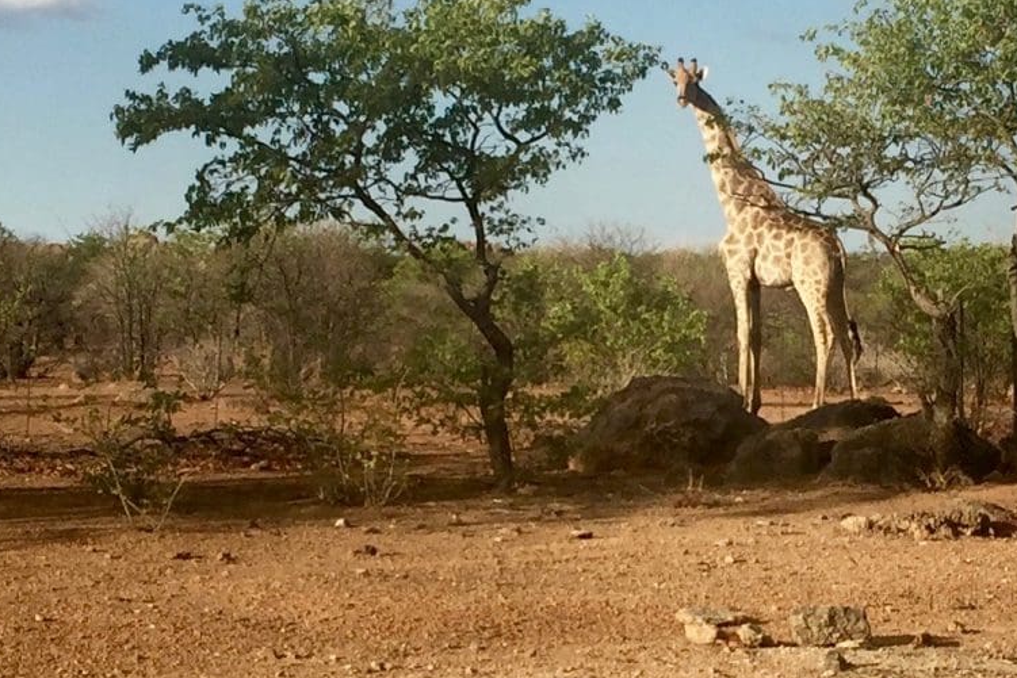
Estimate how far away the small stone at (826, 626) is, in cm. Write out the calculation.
Endpoints: (789, 625), (871, 625)
True size ≈ 36.2 cm
Size in the image = 871 − 789 = 82 px
Focal length ≈ 2080 px
Depth = focal length × true size / size in the image = 2080 × 36.2 / 82 = 918.2 cm
